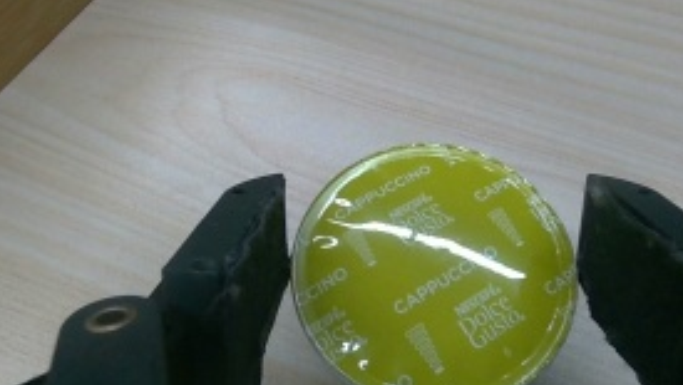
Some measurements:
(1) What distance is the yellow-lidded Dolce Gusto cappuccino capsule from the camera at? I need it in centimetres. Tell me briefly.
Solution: 8.3 centimetres.
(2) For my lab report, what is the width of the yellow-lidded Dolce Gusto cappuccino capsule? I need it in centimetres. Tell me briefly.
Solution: Around 4.3 centimetres across.
